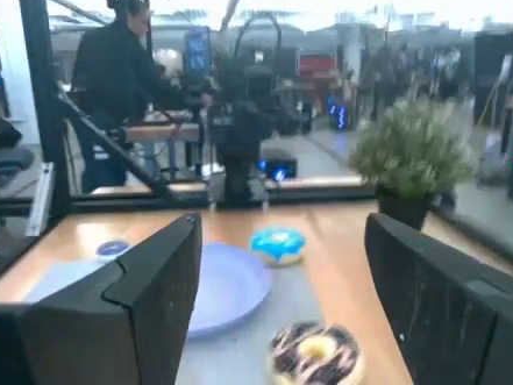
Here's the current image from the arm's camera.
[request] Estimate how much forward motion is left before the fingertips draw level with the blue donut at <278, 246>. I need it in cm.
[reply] 38.2 centimetres
